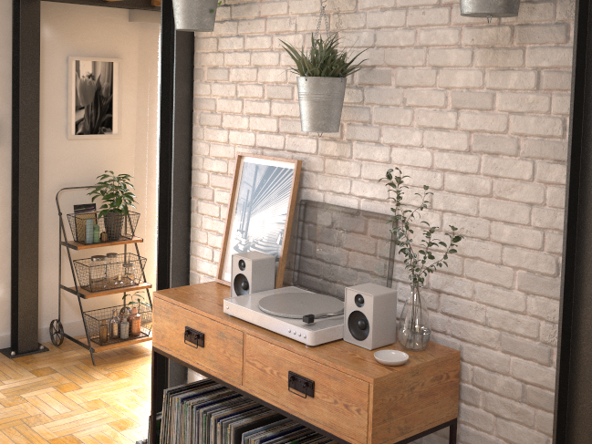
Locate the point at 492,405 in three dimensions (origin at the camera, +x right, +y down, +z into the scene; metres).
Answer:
(0.65, 0.60, 2.74)

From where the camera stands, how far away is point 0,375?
5130mm

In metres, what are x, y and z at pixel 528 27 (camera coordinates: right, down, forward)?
(0.73, -0.61, 2.48)

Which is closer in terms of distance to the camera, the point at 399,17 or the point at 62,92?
the point at 399,17

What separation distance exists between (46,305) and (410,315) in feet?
12.1

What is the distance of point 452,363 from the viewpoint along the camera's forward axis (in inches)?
109

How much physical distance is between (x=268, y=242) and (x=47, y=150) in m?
2.74

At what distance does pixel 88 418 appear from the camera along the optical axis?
4.54 m

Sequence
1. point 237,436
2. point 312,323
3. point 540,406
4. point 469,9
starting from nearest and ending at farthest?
point 469,9 → point 540,406 → point 312,323 → point 237,436

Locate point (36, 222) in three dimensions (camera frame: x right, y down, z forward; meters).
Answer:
(-1.72, 0.00, 5.40)

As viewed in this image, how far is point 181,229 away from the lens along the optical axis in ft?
13.1

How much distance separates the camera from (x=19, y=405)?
469 centimetres

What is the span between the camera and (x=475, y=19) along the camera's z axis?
103 inches

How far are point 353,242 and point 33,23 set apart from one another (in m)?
3.12

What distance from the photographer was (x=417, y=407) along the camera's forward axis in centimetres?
266

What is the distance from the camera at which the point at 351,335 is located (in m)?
2.82

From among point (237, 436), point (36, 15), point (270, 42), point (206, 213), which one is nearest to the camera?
point (237, 436)

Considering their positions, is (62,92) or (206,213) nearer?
(206,213)

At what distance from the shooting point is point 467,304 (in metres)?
2.77

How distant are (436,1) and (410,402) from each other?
1.34 meters

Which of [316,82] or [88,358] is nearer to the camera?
[316,82]

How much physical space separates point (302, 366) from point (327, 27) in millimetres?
1203

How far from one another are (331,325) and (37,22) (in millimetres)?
3390
